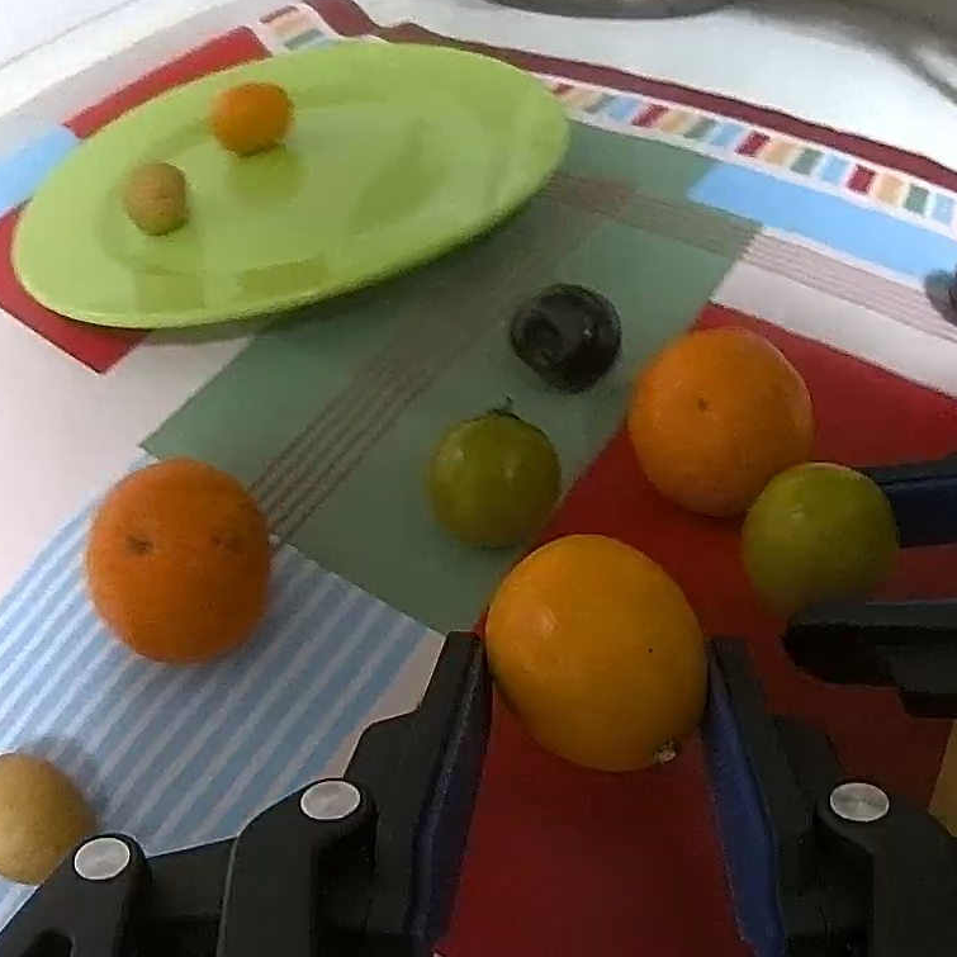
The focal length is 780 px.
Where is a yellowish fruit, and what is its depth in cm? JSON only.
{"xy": [598, 653], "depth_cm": 10.4}
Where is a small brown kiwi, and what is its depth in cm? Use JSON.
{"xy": [155, 195], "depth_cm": 23.0}
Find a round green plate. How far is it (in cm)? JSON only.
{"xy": [408, 150], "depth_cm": 28.3}
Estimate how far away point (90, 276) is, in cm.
21.2
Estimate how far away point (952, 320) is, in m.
0.232
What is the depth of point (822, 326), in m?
0.226
